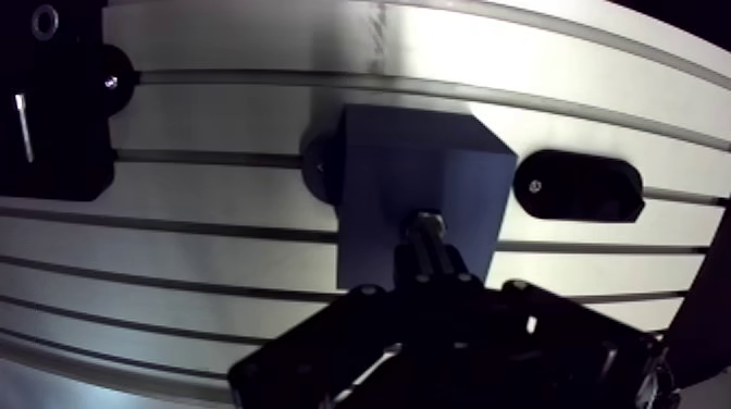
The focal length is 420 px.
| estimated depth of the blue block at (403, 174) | 6.7 in |
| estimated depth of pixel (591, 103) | 8.9 in |
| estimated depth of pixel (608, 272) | 11.3 in |
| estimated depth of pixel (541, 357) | 3.4 in |
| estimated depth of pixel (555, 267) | 11.1 in |
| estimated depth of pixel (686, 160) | 9.5 in |
